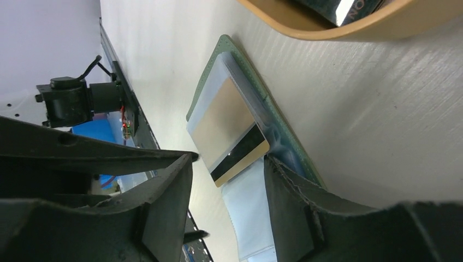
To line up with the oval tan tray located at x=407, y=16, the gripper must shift right.
